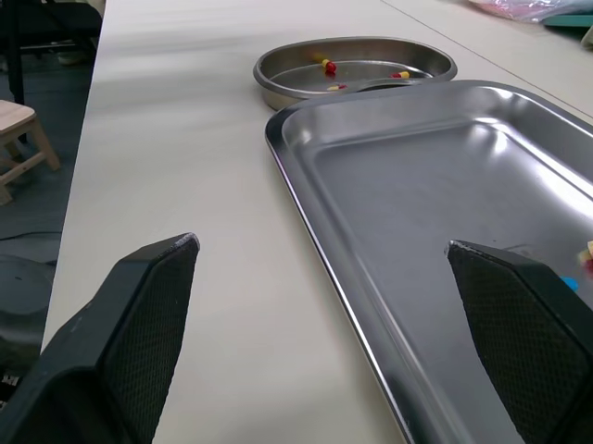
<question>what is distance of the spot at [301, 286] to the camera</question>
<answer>16.6 cm.</answer>
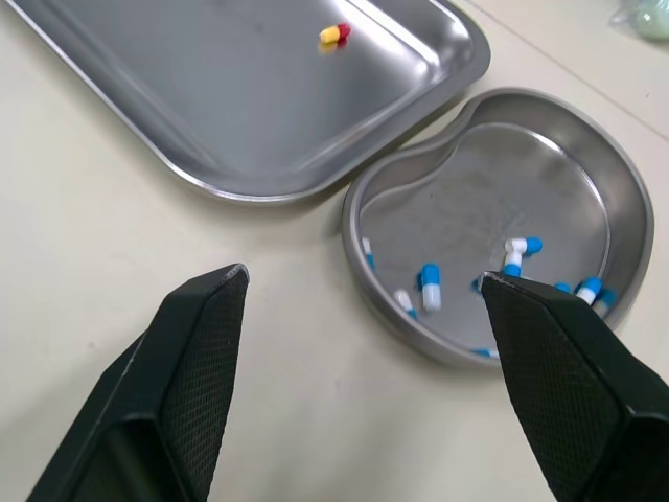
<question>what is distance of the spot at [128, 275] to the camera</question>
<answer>15.2 cm.</answer>
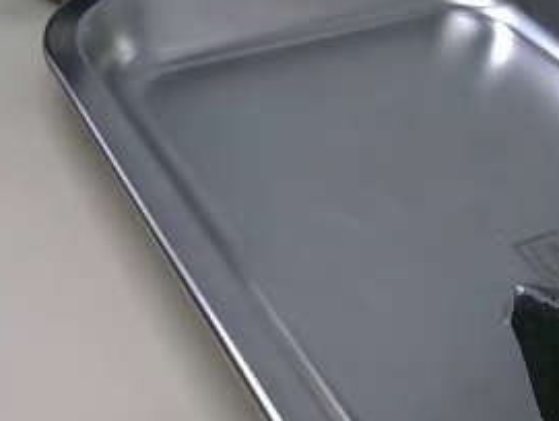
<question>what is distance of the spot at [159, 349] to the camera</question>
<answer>18.7 cm.</answer>
